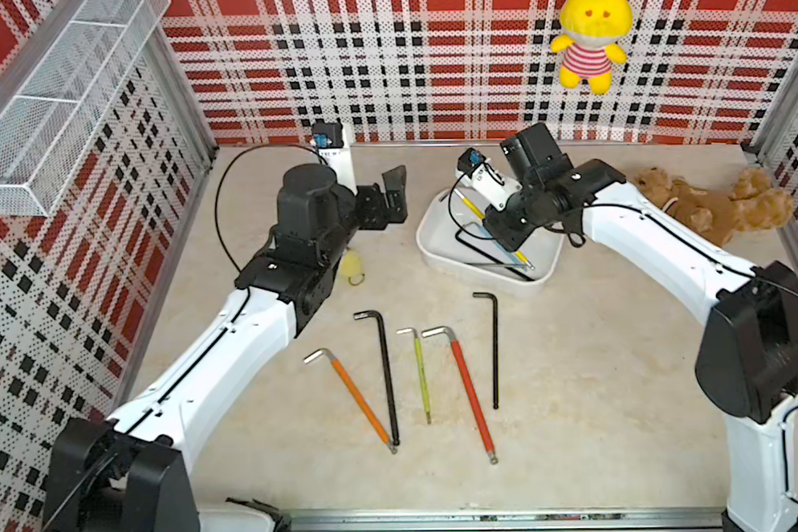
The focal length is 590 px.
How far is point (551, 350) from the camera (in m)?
0.963
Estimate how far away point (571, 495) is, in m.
0.815
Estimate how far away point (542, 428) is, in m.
0.877
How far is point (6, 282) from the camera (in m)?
0.734
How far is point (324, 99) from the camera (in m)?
1.213
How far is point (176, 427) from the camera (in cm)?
44.2
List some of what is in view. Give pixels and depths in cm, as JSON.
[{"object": "red handled hex key", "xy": [468, 382], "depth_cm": 91.0}, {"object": "thin black hex key", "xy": [494, 392], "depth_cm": 90.4}, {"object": "yellow frog plush toy", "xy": [596, 12], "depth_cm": 93.1}, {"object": "white wire mesh basket", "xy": [28, 155], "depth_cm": 70.6}, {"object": "green handled hex key", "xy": [401, 330], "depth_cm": 97.0}, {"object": "small grey yellow plush toy", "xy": [353, 267], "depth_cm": 102.5}]
